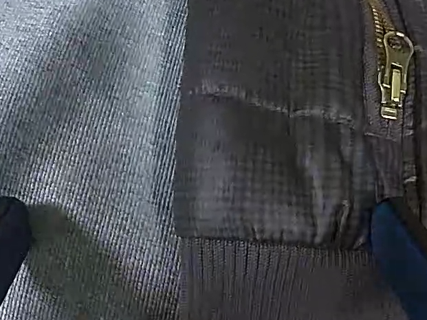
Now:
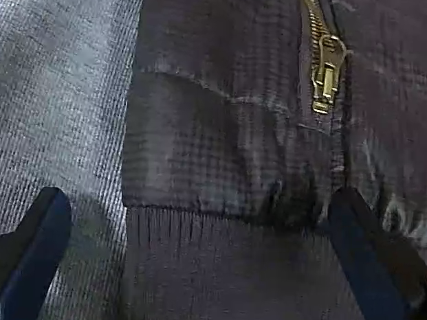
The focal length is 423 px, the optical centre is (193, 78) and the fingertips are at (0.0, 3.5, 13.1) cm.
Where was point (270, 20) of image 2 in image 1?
[328, 23]
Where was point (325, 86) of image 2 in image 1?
[393, 89]
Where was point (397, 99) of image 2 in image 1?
out of view
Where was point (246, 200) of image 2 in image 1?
[307, 224]
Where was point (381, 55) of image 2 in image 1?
out of view
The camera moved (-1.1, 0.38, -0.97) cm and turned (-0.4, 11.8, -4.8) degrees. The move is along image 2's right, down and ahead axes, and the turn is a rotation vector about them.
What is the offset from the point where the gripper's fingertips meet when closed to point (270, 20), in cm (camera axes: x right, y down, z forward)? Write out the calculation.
Match in image 1: (328, 23)
Lens distortion: too large to triangulate
Depth by eye: about 15.0 cm
Right of the camera = (x - centre x) * depth / focal length = (270 - 193) * 15.0 / 423 = 2.7 cm
Down from the camera = (y - centre y) * depth / focal length = (20 - 78) * 15.0 / 423 = -2.1 cm
From the fingertips = (right, down, depth) - fingertips = (2.7, -2.1, 15.0) - (0.0, 3.5, 13.1) = (2.7, -5.6, 1.9) cm
Between the fingers? no
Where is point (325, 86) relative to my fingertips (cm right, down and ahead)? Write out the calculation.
Match in image 1: (393, 89)
Lens distortion: too large to triangulate
Depth by eye: about 14.1 cm
Right of the camera = (x - centre x) * depth / focal length = (325 - 193) * 14.1 / 423 = 4.4 cm
Down from the camera = (y - centre y) * depth / focal length = (86 - 78) * 14.1 / 423 = 0.3 cm
From the fingertips = (right, down, depth) - fingertips = (4.4, 0.3, 14.1) - (0.0, 3.5, 13.1) = (4.4, -3.2, 1.0) cm
Between the fingers? no
